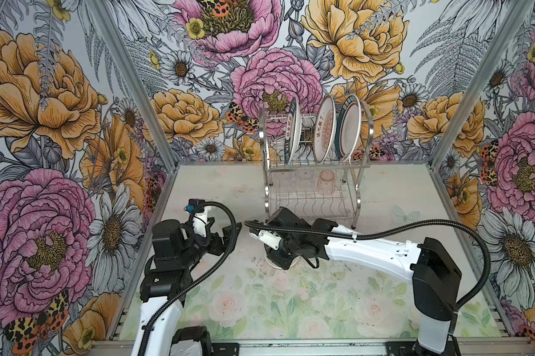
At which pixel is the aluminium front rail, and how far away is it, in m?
(512, 355), 0.768 m
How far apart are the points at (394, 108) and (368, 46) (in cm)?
27.5
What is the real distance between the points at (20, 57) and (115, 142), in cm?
33.8
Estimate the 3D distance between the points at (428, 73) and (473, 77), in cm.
16.2
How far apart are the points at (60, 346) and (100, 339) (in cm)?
14.5
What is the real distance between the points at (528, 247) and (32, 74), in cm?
132.4
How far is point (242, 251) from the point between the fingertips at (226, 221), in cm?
23.1
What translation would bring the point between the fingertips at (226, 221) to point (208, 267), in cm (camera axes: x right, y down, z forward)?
-9.5, 17.1, 14.7
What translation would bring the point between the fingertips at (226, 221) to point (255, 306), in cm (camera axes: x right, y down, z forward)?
7.1, 26.8, 6.8
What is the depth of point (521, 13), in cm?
79.9
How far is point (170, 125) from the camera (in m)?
1.136
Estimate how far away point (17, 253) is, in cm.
56.9
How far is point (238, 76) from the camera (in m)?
0.982
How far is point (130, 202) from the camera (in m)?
0.964
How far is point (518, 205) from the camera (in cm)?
82.7
